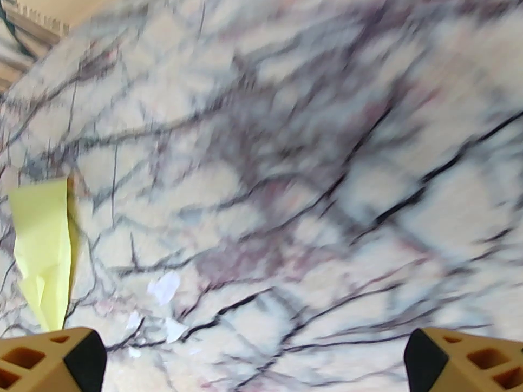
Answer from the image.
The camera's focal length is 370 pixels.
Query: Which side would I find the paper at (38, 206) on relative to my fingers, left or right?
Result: I'd say left.
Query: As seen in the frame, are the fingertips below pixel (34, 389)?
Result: No.
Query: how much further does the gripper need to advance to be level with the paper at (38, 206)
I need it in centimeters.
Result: Roughly 24.8 cm.
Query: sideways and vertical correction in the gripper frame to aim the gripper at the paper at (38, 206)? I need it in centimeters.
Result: It's 27.3 cm to the left and 15.2 cm down.
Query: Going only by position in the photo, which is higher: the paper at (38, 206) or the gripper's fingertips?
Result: The paper at (38, 206) is higher in the photo.
